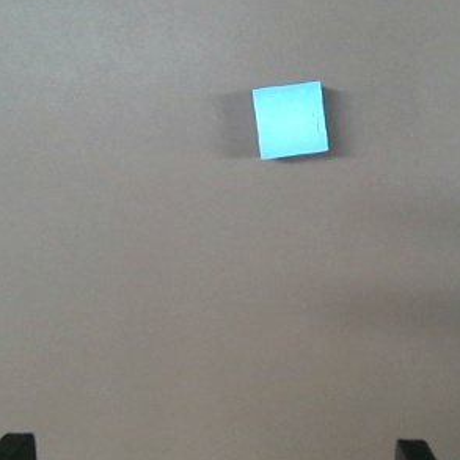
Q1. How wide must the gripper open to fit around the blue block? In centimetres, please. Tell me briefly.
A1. Roughly 6 cm.

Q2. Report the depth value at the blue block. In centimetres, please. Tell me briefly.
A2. Looks like 52 cm.

